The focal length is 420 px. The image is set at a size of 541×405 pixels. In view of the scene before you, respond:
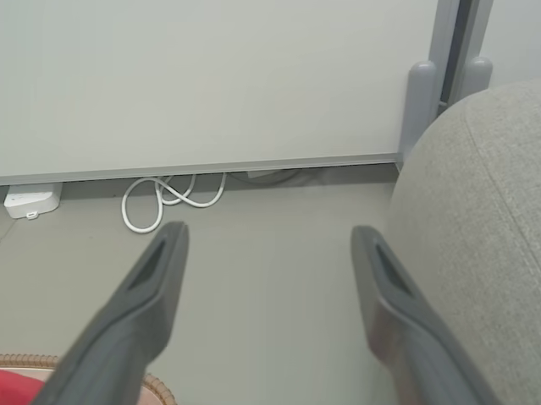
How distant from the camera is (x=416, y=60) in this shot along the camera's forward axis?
0.609 metres

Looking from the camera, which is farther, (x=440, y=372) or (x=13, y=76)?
(x=13, y=76)

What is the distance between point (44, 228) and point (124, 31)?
0.402m

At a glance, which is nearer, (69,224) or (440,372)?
(440,372)

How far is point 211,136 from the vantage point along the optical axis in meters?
0.701

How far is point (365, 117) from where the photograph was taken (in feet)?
2.205

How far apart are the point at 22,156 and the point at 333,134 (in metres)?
0.553

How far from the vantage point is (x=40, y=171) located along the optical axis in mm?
758

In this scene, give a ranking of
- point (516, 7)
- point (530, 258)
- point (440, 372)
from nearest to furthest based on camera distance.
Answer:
point (440, 372) → point (530, 258) → point (516, 7)

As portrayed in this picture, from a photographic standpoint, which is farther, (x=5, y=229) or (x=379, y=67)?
(x=5, y=229)

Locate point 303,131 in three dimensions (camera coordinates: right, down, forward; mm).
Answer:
(53, -118, 691)

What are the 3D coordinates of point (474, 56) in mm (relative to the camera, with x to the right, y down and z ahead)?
(297, -214, 603)

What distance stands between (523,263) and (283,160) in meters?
0.543

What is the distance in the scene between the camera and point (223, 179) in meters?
0.816

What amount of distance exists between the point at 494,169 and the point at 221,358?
1.365 ft

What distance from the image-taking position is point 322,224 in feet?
2.345

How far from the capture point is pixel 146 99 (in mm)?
658

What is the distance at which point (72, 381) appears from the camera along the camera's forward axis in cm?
6.4

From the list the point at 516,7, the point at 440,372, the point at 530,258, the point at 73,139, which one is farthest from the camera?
the point at 73,139

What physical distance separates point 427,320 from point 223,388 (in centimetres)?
49.4

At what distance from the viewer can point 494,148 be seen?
0.278 m

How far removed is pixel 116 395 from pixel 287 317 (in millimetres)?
533

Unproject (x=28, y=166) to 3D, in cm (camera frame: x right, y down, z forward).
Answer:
(-44.5, -6.6, 75.0)
